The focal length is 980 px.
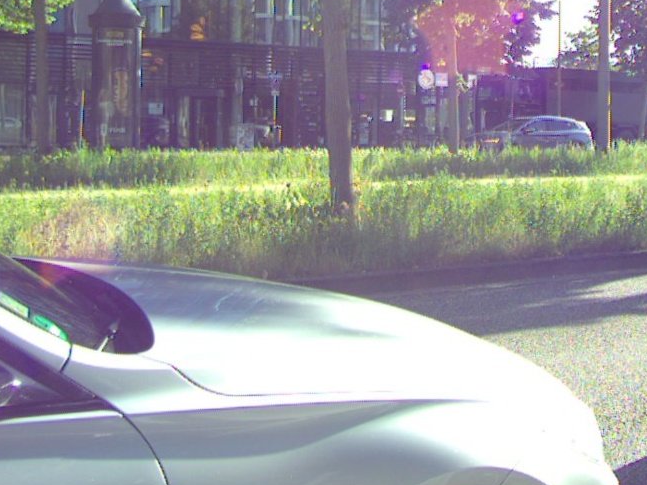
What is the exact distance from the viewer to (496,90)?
43.2m

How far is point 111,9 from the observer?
28.5m

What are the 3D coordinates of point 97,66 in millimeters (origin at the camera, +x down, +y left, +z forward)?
(-5027, 6724, 28856)

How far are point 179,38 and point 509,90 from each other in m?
15.8

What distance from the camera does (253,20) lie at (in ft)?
178

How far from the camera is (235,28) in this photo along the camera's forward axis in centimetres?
4824

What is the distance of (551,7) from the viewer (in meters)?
37.4

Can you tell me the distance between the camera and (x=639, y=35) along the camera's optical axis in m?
41.0

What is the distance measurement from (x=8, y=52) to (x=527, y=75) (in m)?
23.1

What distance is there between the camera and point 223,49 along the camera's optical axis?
47.6 m

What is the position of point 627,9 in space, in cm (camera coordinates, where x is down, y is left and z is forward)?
(-980, -1330, 4222)

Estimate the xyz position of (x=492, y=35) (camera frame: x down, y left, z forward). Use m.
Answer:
(-7.87, -6.67, 38.30)

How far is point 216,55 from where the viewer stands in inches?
1860

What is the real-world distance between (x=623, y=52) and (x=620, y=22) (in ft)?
7.47

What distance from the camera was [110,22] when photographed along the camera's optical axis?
28.6 m
